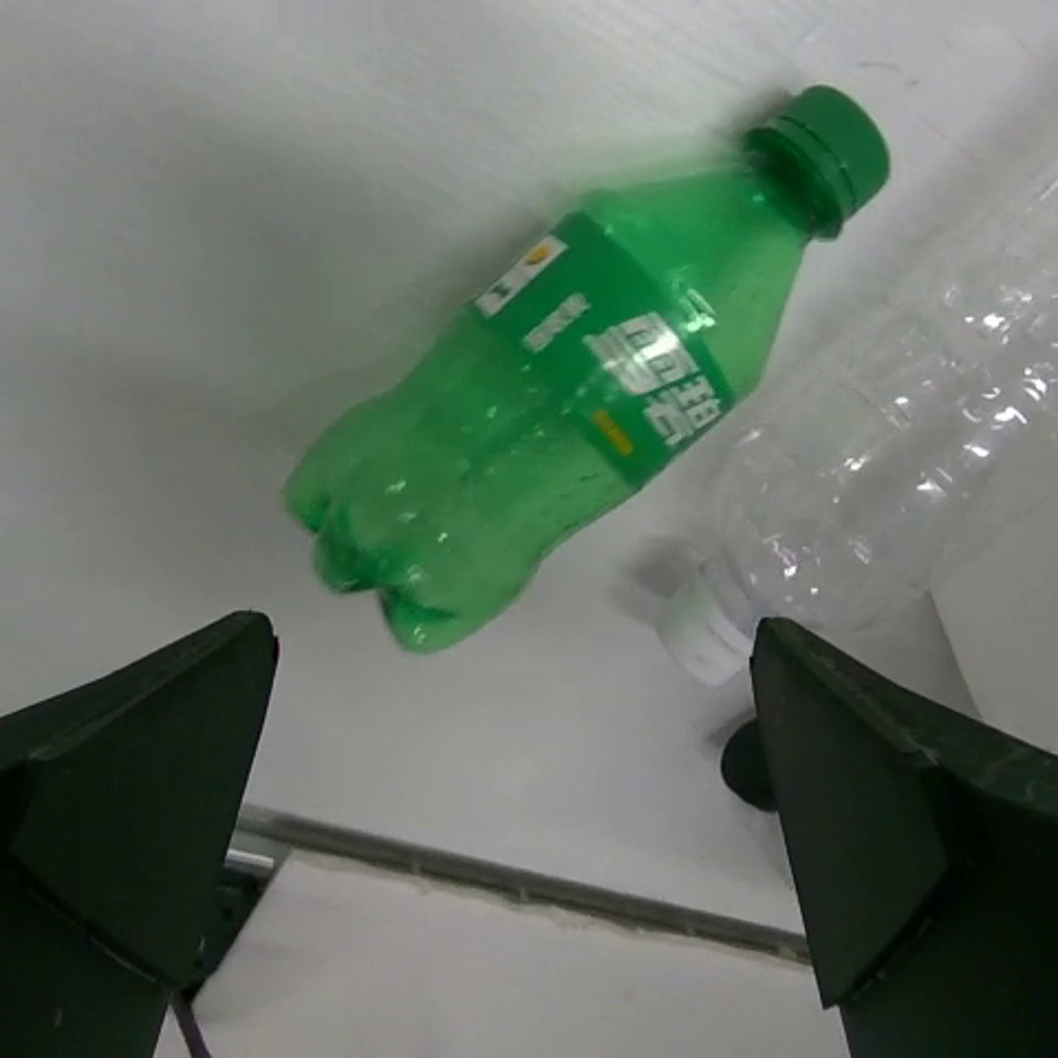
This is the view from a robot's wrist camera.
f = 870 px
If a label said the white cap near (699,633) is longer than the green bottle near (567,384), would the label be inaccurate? yes
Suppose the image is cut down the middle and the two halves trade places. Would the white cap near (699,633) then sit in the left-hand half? yes
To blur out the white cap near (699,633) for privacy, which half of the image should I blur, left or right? right
